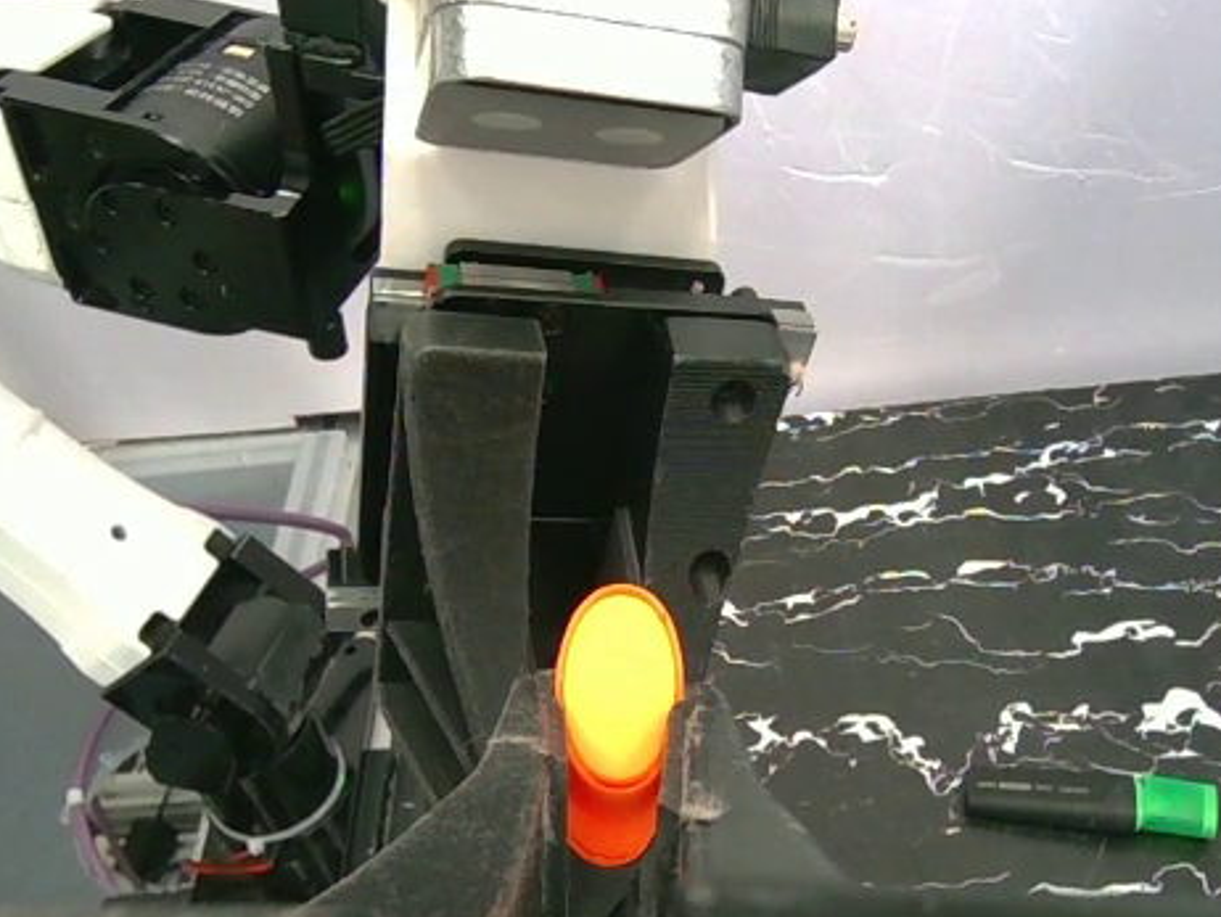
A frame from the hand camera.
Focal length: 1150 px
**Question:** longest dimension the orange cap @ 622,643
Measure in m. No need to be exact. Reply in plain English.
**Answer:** around 0.03 metres

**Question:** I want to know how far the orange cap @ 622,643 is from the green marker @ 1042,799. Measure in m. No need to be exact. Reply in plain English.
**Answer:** Roughly 0.42 metres in a straight line.

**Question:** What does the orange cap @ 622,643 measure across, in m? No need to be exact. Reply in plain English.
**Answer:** About 0.01 metres.

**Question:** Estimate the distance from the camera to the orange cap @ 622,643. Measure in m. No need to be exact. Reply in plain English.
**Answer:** Somewhere near 0.13 metres.

